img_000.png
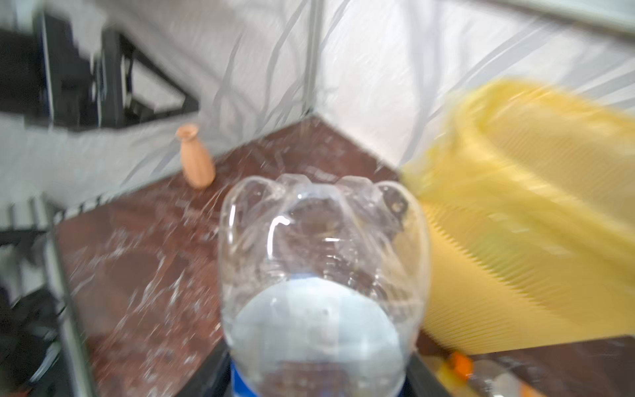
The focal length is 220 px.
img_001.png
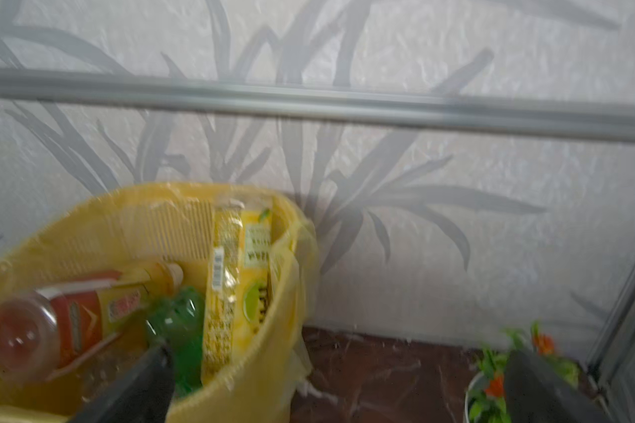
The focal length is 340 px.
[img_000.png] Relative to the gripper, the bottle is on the right.
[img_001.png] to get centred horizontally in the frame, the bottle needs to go right.
